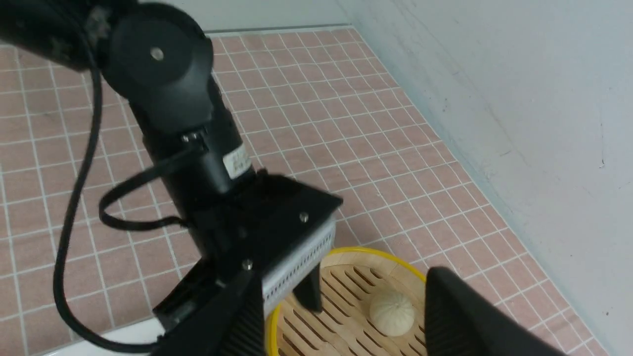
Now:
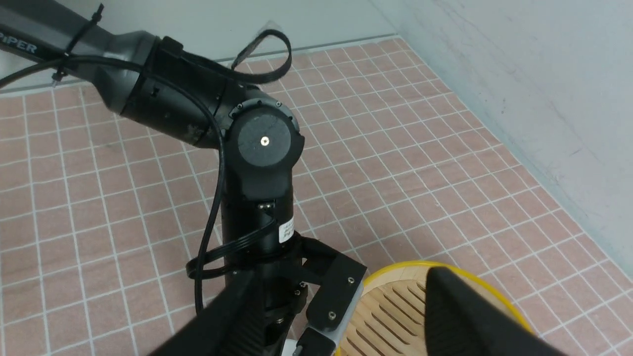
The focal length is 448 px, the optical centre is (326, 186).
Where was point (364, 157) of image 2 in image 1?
[311, 145]
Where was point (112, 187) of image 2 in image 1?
[49, 158]
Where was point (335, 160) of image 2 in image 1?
[282, 146]
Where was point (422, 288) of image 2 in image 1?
[358, 272]
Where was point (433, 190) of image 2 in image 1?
[375, 180]
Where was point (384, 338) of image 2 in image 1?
[320, 319]
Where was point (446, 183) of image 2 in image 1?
[388, 175]
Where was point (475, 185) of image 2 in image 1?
[414, 177]
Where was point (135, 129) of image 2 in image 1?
[75, 99]
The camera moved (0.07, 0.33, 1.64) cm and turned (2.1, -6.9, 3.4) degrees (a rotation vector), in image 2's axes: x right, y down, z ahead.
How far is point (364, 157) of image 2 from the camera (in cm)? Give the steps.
Same point in image 1: (311, 145)
Lens distortion: small
With the camera's turn undone = (311, 145) rotated by (-2.1, 6.9, -3.4) degrees = (363, 161)
Disparity in y = 161 - 157 = 4 px, too small to triangulate
Estimated depth ≈ 72.5 cm
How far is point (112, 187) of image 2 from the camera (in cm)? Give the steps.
Same point in image 1: (49, 158)
Lens distortion: small
With the camera's turn undone = (49, 158) rotated by (-2.1, 6.9, -3.4) degrees = (118, 190)
Disparity in x = 118 - 112 = 6 px, too small to triangulate
Estimated depth ≈ 62.4 cm
